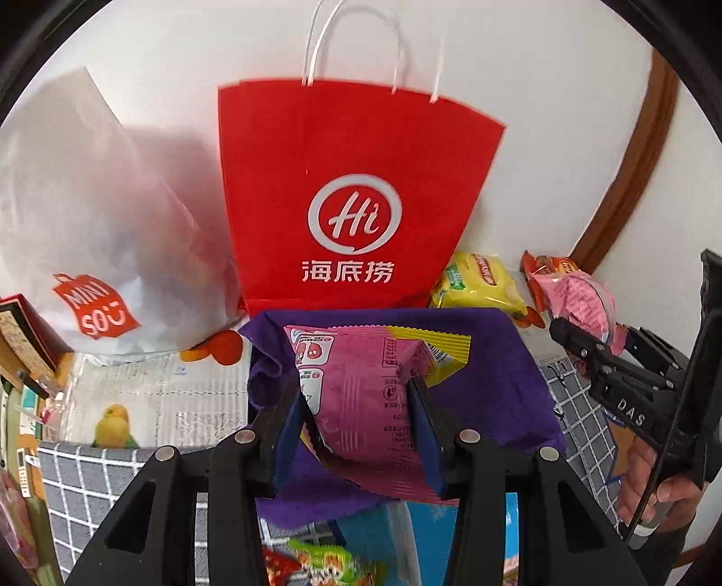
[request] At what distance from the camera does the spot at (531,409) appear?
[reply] 10.7 inches.
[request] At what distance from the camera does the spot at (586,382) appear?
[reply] 12.9 inches.
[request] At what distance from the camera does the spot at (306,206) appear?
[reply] 8.6 inches.
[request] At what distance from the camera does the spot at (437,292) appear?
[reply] 14.4 inches.
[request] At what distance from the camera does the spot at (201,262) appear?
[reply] 9.9 inches.
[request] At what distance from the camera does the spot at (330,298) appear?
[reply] 12.1 inches.
